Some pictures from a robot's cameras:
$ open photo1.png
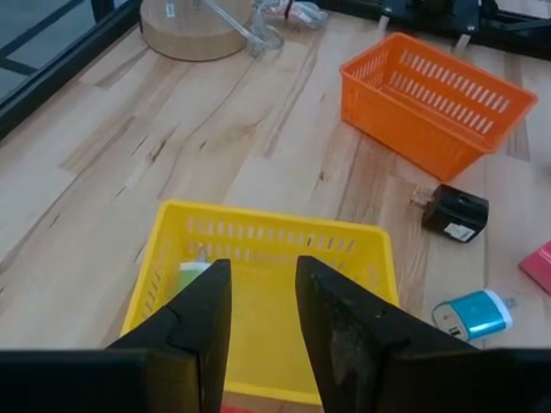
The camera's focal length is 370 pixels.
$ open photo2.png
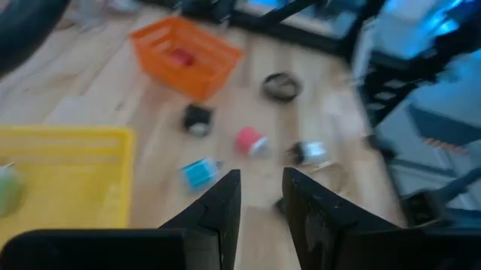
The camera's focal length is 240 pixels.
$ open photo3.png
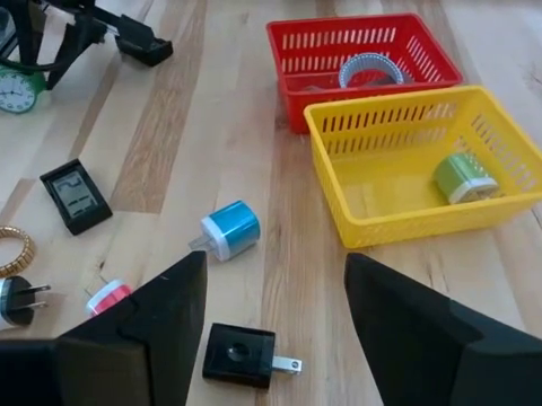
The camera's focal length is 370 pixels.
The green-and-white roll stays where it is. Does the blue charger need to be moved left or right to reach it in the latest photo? Right.
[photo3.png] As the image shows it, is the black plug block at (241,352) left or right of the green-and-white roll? Left.
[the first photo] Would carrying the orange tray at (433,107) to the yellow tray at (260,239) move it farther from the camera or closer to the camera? Closer.
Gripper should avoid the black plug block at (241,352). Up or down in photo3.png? Up.
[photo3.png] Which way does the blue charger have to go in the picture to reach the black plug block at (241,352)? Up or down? Down.
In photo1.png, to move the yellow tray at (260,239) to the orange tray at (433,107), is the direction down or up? Up.
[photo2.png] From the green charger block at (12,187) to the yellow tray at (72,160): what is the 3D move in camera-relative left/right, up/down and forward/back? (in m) Right 0.028 m / up 0.021 m / forward 0.040 m.
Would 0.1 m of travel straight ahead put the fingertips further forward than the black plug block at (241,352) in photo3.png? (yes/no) Yes.
